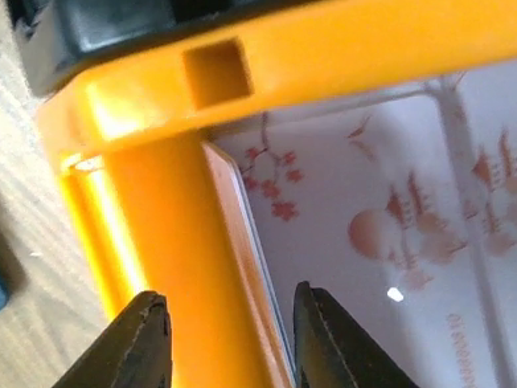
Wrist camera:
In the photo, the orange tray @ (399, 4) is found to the right of the gripper.
